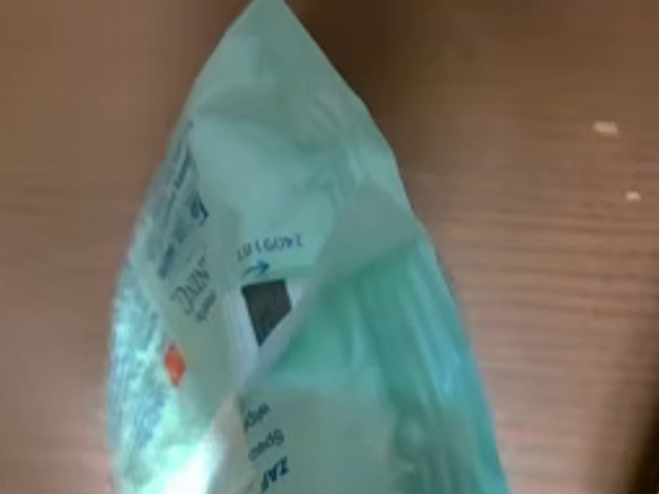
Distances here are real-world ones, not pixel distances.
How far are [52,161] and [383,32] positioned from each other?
0.283 ft

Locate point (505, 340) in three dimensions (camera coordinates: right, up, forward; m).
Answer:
(0.045, -0.024, 0.212)

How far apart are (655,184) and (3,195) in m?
0.160

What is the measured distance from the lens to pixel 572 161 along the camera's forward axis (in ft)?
0.667

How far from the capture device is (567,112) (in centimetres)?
20.1

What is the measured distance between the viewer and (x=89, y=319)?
215 mm

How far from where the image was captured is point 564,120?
0.662 ft

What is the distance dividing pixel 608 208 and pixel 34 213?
14.2 centimetres

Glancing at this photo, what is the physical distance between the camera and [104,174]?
209 millimetres

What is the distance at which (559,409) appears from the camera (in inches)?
8.44

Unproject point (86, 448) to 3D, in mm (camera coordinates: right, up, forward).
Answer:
(-65, -54, 222)

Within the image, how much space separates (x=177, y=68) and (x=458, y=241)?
80mm

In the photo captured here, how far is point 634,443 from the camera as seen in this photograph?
0.706 ft

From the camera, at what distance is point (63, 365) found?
0.218 meters

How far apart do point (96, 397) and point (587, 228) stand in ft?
0.435

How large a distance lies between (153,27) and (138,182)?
0.122 feet

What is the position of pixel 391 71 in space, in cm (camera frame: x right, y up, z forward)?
(1.5, 4.1, 20.1)

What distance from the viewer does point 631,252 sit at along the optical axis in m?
0.206
